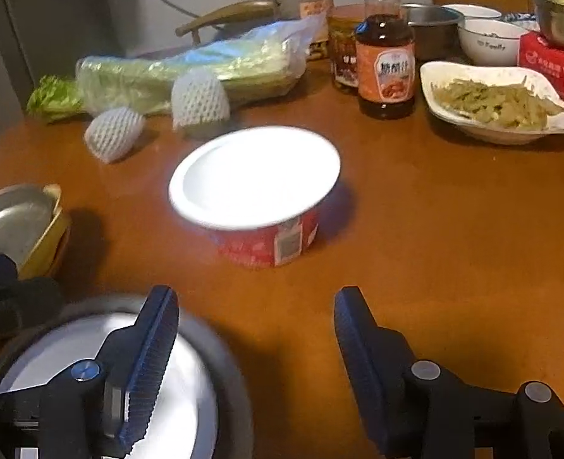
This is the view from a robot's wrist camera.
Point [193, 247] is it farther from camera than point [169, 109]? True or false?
false

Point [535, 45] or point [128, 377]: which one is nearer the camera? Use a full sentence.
Looking at point [535, 45] and point [128, 377], what sits nearer the lens is point [128, 377].

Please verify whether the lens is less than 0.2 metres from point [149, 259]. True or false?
false

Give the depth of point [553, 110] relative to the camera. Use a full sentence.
The camera sees point [553, 110] at a depth of 0.32 metres.

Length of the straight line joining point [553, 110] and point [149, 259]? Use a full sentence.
distance from point [553, 110] to point [149, 259] is roughly 0.41 metres

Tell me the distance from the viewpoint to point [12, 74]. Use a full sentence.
The z-distance from the camera to point [12, 74] is 0.76 metres.

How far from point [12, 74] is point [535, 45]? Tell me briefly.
Straight-line distance, point [535, 45] to point [12, 74]: 1.08 metres.

